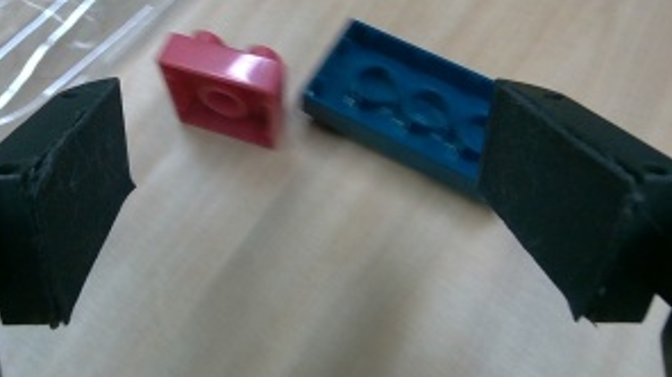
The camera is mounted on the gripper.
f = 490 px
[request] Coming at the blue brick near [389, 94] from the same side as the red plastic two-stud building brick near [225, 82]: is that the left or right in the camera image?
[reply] Left.
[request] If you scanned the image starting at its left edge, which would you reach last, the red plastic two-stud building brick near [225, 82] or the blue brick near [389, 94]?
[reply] The blue brick.
